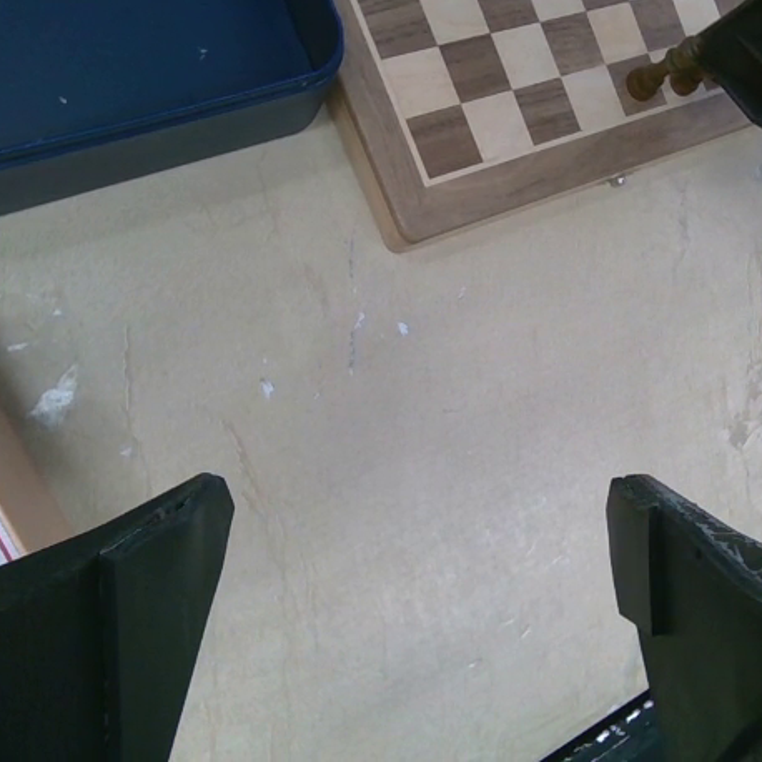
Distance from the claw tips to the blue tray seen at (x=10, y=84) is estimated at 0.272 m.
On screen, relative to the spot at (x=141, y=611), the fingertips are higher.
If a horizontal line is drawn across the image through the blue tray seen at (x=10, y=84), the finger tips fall below it.
